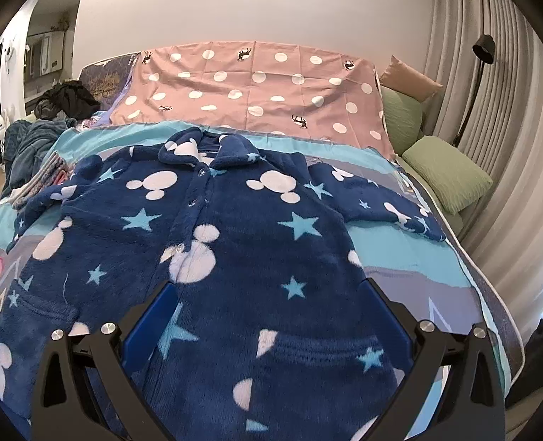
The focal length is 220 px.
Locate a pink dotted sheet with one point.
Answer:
(257, 91)

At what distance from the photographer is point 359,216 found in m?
0.329

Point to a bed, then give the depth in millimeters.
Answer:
(431, 272), 304 millimeters

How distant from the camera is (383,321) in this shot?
0.078 meters

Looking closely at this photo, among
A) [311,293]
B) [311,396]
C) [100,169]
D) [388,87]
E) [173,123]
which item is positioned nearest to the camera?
[311,396]

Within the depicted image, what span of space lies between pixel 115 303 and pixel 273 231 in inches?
7.61

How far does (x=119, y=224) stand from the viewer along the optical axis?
225mm

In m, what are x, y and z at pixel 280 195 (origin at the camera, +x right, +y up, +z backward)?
(0.014, 0.038, -0.328)

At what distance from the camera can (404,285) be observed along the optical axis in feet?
0.789

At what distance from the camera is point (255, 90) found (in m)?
0.945

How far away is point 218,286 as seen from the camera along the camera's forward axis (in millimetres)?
190

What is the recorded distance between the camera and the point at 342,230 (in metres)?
0.274

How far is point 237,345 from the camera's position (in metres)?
0.149

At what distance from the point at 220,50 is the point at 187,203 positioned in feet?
3.743

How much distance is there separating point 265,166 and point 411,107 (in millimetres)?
1244

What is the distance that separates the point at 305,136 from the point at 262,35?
76.9 centimetres

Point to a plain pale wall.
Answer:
[236, 16]

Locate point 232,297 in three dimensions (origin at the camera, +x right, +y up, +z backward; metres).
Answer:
(-0.035, -0.068, -0.184)

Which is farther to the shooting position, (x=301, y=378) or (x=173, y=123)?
(x=173, y=123)

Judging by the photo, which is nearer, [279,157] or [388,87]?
[279,157]

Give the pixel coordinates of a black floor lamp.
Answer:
[486,48]
